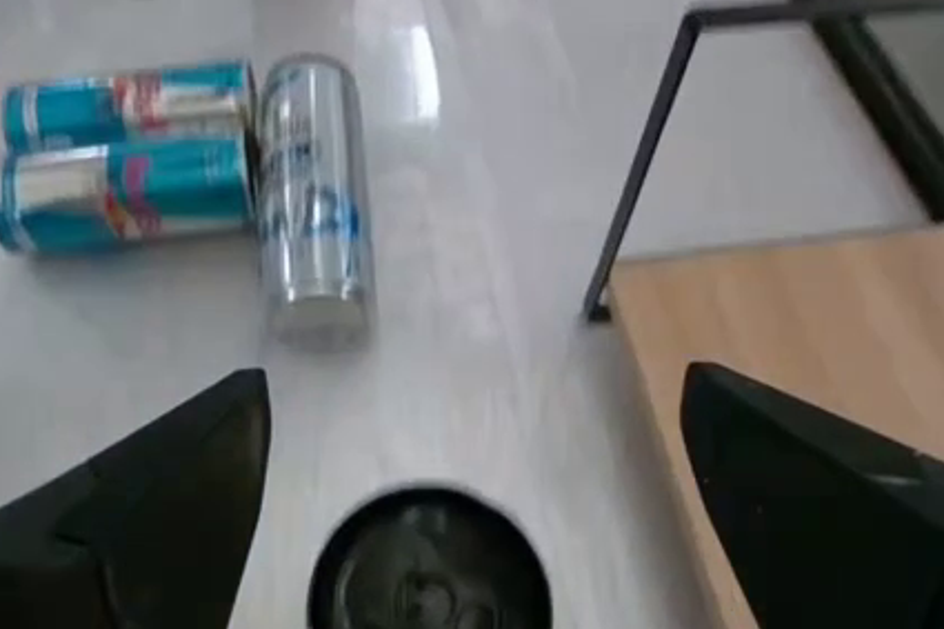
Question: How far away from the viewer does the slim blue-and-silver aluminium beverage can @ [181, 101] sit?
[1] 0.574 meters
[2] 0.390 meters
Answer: [2] 0.390 meters

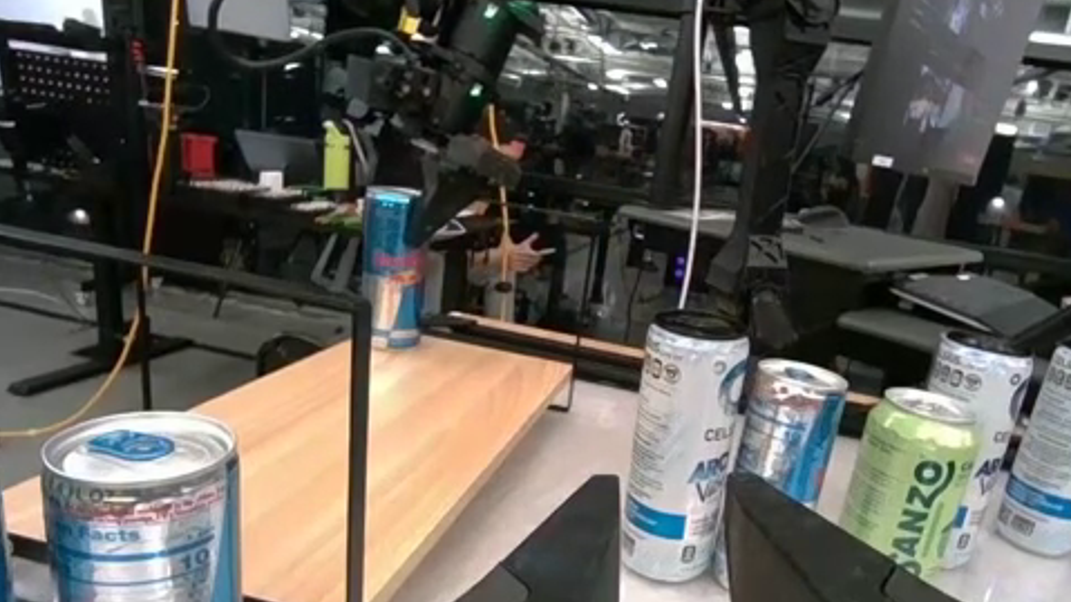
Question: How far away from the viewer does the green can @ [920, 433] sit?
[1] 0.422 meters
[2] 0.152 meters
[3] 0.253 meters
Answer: [1] 0.422 meters

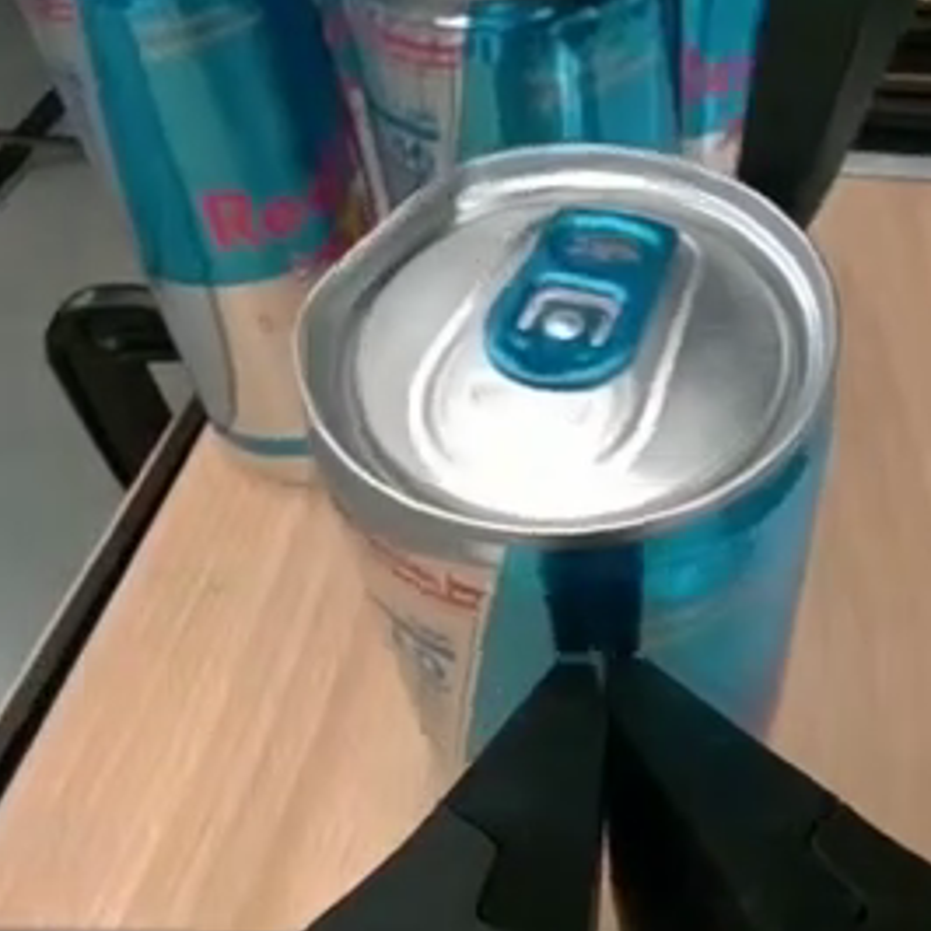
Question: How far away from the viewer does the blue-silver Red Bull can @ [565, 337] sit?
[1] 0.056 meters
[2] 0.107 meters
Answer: [2] 0.107 meters

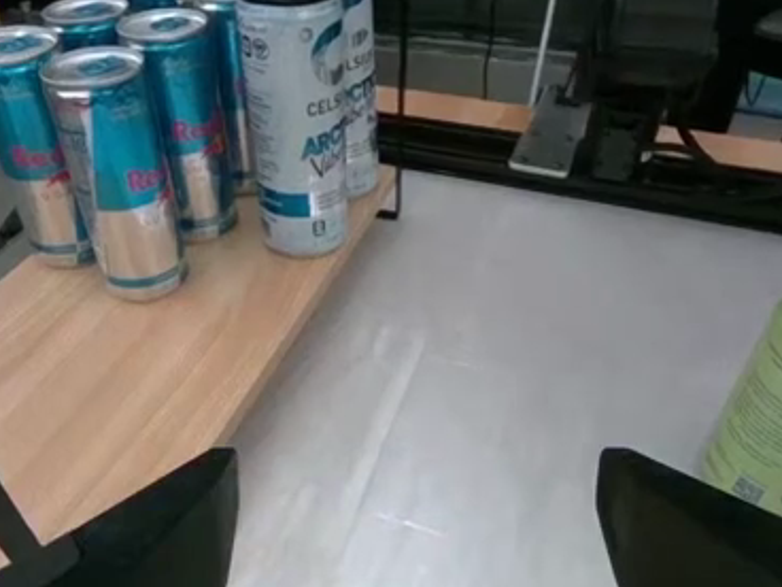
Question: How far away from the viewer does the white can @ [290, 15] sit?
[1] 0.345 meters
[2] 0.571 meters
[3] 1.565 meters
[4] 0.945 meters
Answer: [1] 0.345 meters

